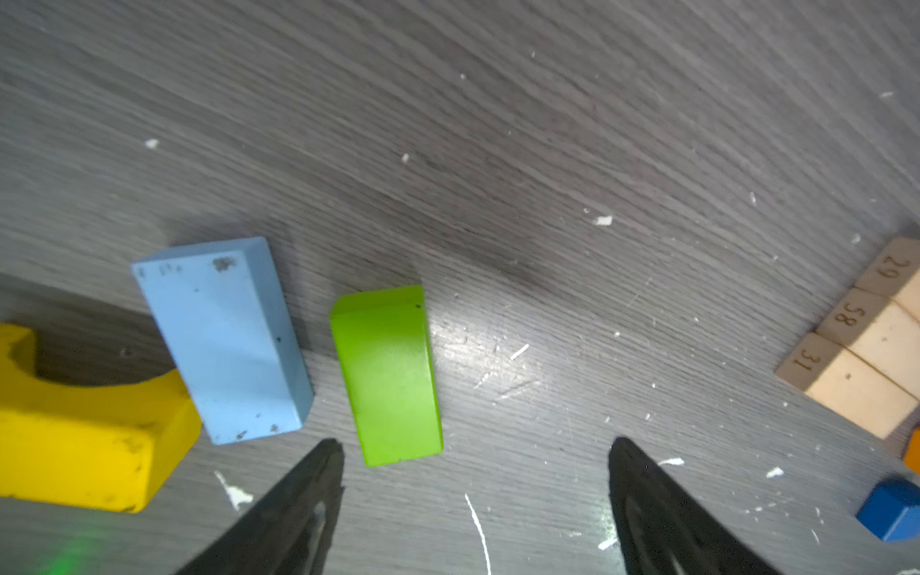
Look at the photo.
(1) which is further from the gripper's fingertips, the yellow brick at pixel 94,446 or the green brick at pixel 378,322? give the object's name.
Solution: The yellow brick.
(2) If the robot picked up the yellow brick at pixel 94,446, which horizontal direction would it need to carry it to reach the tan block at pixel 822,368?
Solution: Right.
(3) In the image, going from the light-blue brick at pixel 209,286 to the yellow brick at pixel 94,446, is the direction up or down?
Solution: Down.
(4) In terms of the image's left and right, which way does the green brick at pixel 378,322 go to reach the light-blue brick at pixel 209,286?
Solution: Left.
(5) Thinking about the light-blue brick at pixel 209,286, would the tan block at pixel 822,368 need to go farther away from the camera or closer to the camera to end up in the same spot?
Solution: Closer.
